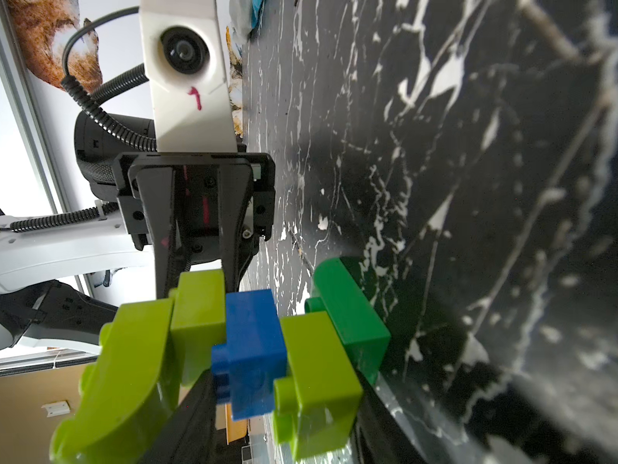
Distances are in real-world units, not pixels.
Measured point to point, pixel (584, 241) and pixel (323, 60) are 12 cm apart.
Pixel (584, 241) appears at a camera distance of 4 cm.
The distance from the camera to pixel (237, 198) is 14 cm.
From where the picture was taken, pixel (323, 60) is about 13 cm away.
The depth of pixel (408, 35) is 7 cm.
